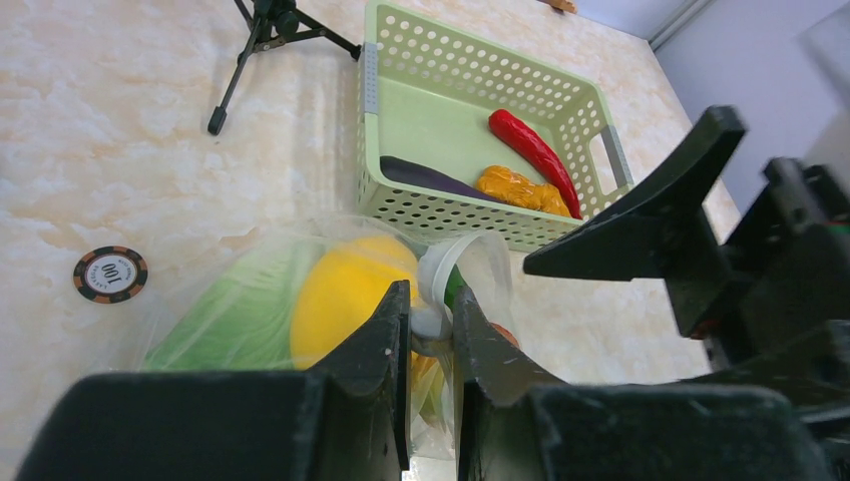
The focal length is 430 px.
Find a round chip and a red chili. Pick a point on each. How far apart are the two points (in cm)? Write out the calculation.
Round chip: at (110, 271), depth ≈ 28.2 cm
Red chili: at (511, 130), depth ≈ 49.6 cm
Gap across the image ≈ 33.6 cm
Depth gap = 49.6 - 28.2 = 21.4 cm
Straight-line distance = sqrt(gap across the image^2 + depth gap^2) = sqrt(33.6^2 + 21.4^2) = 39.8 cm
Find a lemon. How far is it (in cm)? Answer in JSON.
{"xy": [355, 271], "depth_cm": 20.2}
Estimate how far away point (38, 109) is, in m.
0.306
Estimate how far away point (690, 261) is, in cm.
21.4
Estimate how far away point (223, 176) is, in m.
0.347
